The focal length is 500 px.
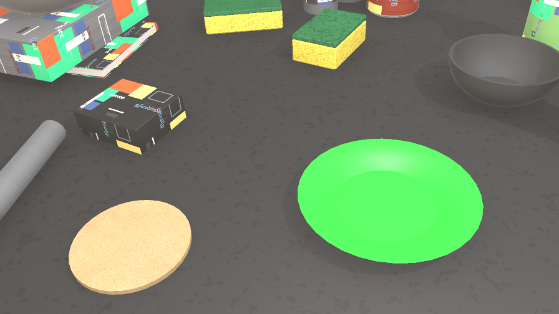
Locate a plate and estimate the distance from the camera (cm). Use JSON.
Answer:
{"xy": [390, 200], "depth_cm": 40.9}

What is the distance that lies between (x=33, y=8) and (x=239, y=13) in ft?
0.822

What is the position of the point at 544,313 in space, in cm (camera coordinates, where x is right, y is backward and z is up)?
(17.3, -32.6, -10.3)

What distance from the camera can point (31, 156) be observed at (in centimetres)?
45.1

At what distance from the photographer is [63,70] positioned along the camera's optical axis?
1.940ft

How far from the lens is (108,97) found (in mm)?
512

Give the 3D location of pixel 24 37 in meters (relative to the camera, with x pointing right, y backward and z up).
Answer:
(-0.287, -0.562, 0.135)

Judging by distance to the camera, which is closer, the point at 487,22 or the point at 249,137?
the point at 249,137

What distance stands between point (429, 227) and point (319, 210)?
85 millimetres

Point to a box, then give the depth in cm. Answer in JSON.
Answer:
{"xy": [131, 115], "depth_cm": 48.3}

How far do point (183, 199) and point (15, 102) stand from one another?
27.9cm

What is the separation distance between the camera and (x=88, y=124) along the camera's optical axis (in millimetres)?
495

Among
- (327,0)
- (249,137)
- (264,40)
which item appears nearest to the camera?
(249,137)

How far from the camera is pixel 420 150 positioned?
44.3 centimetres

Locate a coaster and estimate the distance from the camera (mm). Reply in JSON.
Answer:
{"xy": [130, 247], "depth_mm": 384}

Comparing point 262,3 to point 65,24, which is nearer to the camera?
point 65,24

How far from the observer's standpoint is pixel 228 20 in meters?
0.677

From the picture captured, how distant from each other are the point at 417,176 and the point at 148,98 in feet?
0.900

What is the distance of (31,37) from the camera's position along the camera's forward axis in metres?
0.560

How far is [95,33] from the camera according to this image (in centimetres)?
62.8

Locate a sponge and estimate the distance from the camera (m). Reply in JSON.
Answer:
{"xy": [329, 38], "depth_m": 0.582}
